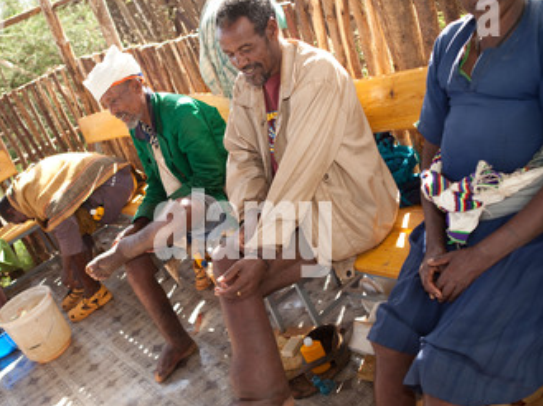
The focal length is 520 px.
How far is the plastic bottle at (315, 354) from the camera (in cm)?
292.4
